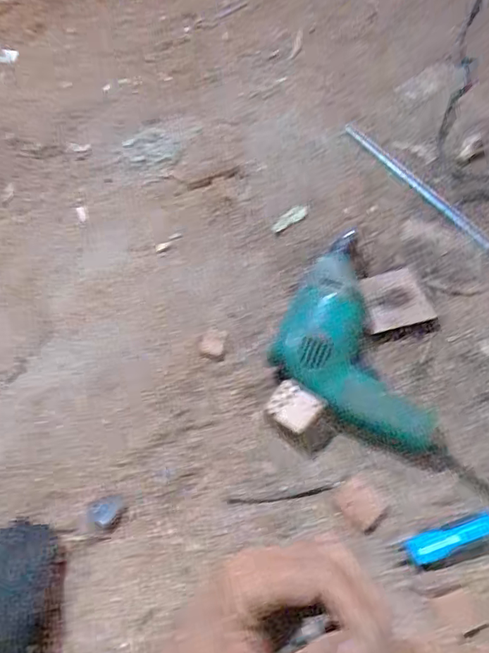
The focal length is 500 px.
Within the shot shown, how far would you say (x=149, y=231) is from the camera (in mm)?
736

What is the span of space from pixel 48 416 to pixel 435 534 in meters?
0.408

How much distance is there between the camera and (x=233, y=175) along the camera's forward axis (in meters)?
0.774

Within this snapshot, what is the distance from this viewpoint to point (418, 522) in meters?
0.455

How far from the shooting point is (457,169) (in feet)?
2.415

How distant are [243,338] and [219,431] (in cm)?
11.6

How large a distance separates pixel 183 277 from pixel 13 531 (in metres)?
0.355

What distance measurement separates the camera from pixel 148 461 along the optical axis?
1.653ft

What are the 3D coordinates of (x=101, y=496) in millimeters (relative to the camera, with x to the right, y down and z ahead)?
(-139, 165, 485)

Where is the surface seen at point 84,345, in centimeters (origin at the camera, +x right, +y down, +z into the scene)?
(-19.2, 2.2, 59.8)

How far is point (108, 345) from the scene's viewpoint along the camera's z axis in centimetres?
59.5

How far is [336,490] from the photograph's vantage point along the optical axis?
0.475m

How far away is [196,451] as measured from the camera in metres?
0.507

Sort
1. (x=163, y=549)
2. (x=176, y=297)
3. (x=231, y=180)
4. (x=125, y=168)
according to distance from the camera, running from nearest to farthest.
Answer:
(x=163, y=549)
(x=176, y=297)
(x=231, y=180)
(x=125, y=168)

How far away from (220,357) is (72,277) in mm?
247

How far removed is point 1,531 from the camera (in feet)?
1.565

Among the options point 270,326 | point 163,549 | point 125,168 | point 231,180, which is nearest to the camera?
point 163,549

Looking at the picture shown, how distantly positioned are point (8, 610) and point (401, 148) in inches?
30.11

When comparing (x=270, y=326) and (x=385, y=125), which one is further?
(x=385, y=125)

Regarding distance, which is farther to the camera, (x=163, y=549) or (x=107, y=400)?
(x=107, y=400)

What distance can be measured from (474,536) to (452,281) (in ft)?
1.000

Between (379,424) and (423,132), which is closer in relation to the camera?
(379,424)

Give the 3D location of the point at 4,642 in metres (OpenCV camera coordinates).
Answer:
(-0.204, 0.269, 0.425)
